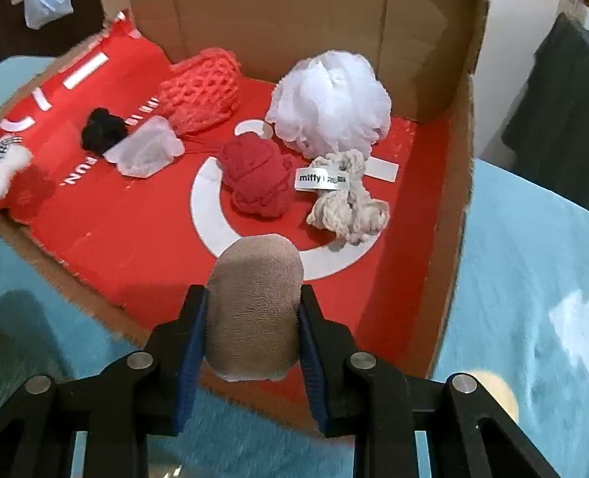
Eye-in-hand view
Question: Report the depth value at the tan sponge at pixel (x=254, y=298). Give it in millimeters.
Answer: 102

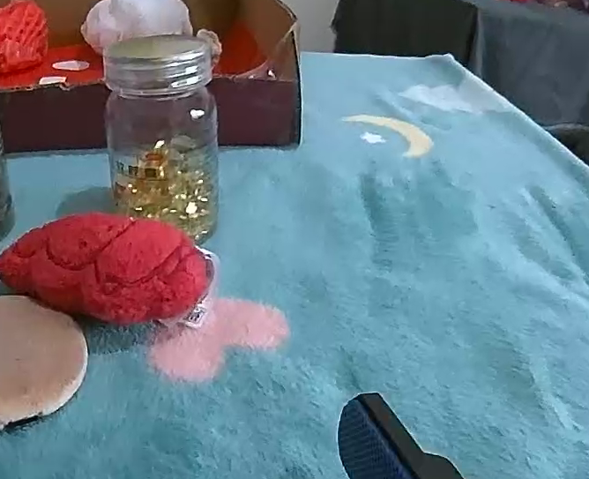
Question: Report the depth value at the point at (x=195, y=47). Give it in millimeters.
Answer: 187

